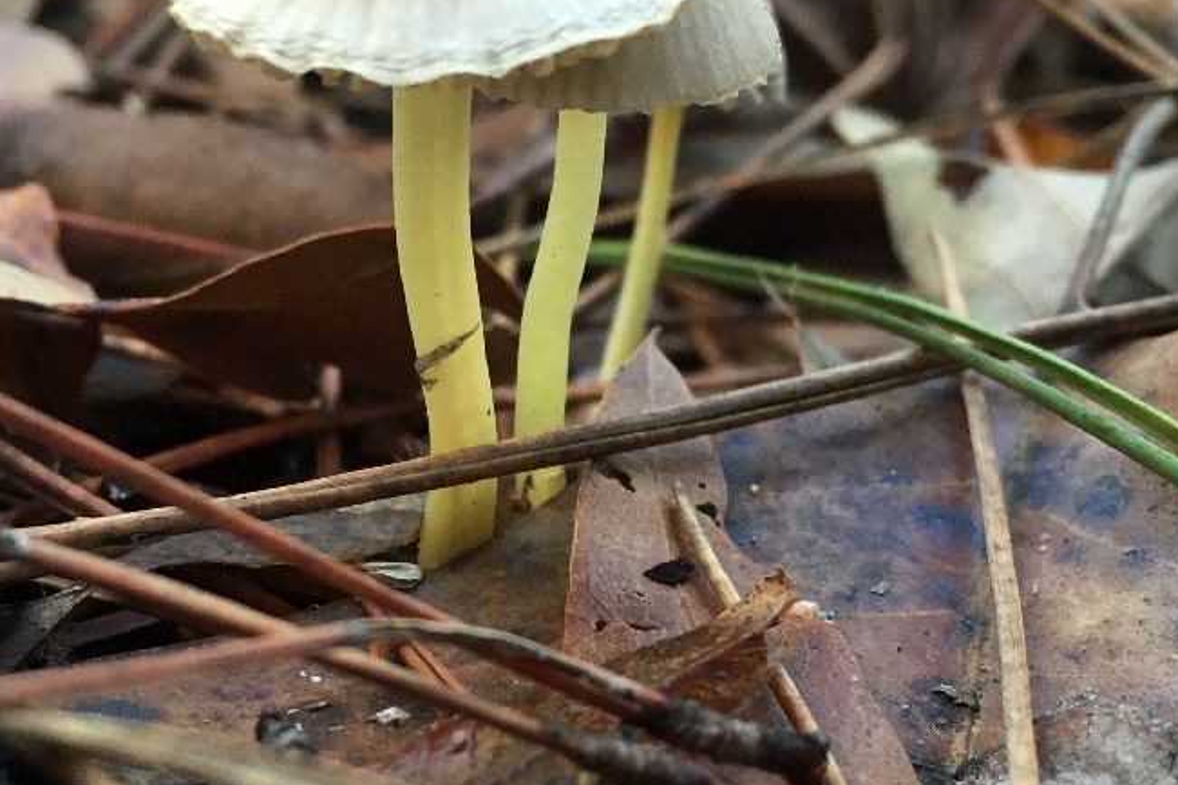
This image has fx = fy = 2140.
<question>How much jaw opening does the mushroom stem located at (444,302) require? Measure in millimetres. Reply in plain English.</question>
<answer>For the mushroom stem located at (444,302), the width is 4 mm.</answer>
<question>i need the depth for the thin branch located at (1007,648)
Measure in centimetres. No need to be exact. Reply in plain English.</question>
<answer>The thin branch located at (1007,648) is at a depth of 12 cm.</answer>
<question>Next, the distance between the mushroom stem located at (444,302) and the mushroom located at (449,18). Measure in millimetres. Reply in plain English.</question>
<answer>The mushroom stem located at (444,302) and the mushroom located at (449,18) sit about 24 mm from each other.</answer>
